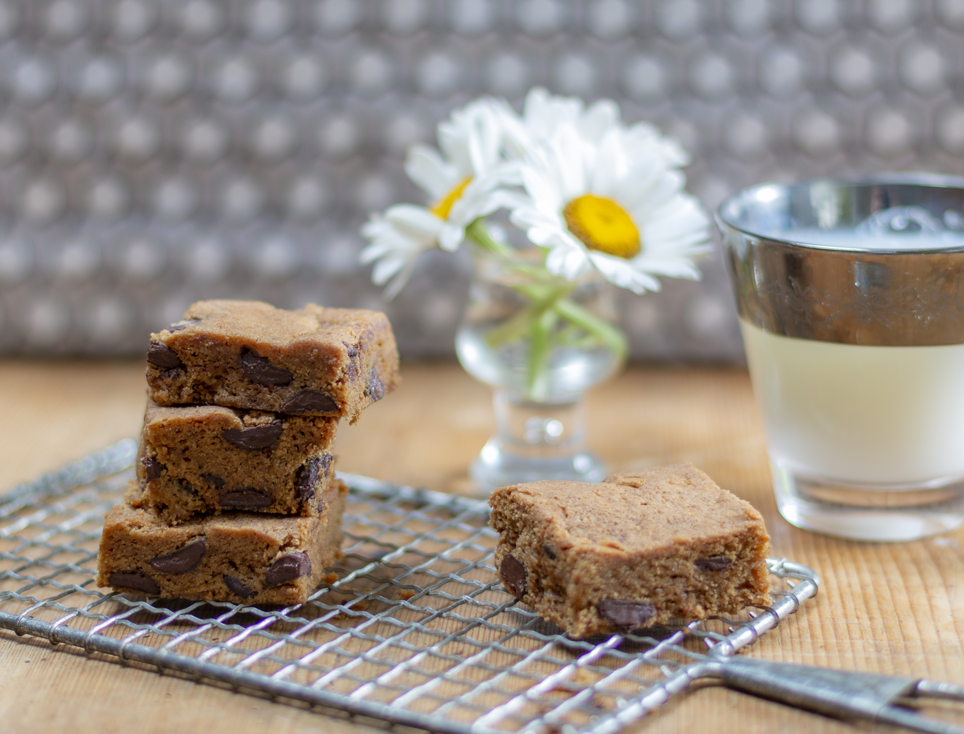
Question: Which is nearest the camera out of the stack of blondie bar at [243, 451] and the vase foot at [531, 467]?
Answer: stack of blondie bar

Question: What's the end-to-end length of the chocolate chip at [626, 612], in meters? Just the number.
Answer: 0.015

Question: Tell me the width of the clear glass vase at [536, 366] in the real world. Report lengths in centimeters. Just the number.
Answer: 5.0

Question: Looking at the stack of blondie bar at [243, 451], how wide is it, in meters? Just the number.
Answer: 0.058

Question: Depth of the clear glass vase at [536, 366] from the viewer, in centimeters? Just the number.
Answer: 48.2

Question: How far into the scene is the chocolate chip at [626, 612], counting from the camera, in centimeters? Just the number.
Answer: 38.0

